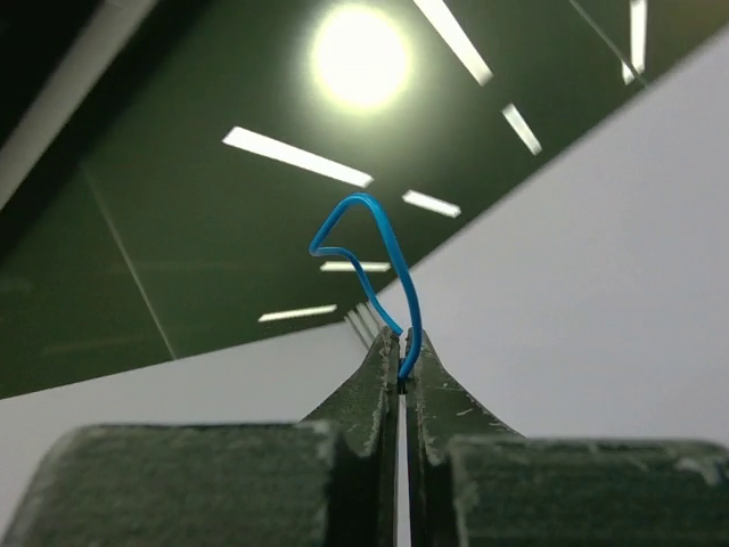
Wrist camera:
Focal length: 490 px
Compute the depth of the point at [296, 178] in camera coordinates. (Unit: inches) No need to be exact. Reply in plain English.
The point at [296, 178] sits 57 in from the camera.
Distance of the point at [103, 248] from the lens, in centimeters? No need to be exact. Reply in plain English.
The point at [103, 248] appears at a camera distance of 167 cm.
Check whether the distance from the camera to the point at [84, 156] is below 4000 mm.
Yes
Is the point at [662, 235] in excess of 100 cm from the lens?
No
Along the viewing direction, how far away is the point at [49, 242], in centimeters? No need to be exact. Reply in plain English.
From where the picture was taken, the point at [49, 242] is about 175 cm away.
